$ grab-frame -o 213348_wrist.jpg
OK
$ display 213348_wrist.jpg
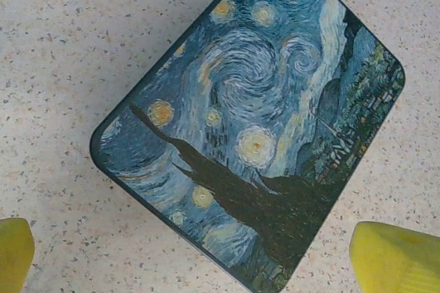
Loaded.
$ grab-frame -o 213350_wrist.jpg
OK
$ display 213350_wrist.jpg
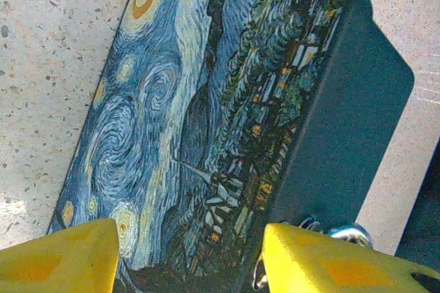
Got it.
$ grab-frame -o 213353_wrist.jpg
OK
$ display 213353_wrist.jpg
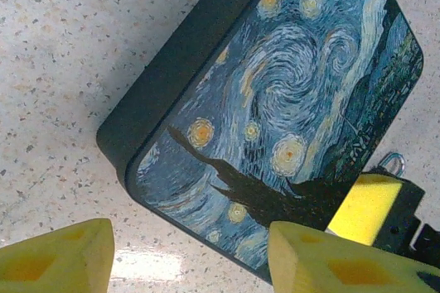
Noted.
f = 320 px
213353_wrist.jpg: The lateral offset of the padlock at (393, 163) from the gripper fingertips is 0.213 m right.
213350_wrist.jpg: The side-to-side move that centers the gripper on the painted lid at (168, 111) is 0.009 m left.
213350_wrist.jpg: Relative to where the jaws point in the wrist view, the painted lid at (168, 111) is 0.014 m up.
